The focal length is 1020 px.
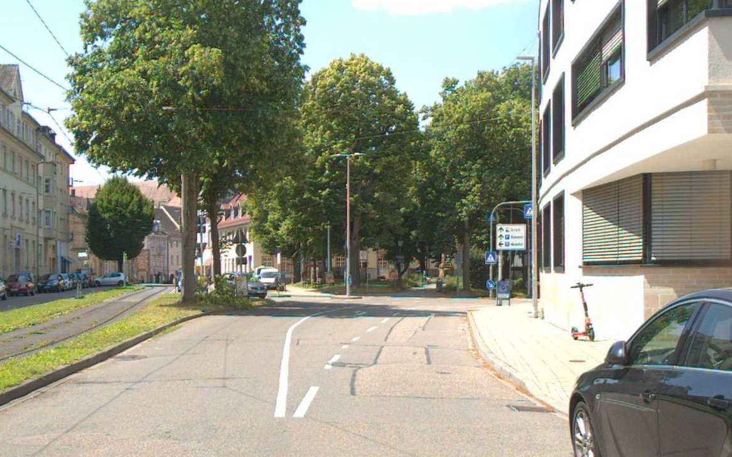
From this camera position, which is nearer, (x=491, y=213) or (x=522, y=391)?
(x=522, y=391)

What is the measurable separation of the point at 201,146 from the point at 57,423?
2929cm

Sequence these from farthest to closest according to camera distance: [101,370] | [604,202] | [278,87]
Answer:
[278,87] → [604,202] → [101,370]

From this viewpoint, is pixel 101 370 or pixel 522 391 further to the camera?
pixel 101 370

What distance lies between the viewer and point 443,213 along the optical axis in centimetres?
7854

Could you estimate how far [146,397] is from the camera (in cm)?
1338

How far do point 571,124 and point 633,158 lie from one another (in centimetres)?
777

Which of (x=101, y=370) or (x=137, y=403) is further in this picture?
(x=101, y=370)

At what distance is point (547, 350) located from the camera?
64.9ft

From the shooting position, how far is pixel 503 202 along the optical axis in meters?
77.8

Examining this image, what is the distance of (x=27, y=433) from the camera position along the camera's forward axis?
10422mm

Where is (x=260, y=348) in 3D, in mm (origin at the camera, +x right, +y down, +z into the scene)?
(-2327, 2535, 22420)

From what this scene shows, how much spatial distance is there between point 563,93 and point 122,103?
1931 cm

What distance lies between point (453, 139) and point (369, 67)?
8.14 metres

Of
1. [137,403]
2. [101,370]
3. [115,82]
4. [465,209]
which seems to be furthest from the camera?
[465,209]

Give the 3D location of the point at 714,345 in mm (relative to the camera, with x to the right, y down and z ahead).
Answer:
(1991, 638, 5817)

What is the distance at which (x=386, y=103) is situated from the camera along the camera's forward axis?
74632mm

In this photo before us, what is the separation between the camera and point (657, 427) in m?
6.23

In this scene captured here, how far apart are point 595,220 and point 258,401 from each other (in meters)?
13.6

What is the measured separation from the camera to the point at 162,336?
26565mm

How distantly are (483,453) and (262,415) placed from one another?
325 cm

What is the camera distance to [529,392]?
576 inches

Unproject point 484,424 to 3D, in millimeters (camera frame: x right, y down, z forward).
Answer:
(1260, 1984, 10752)
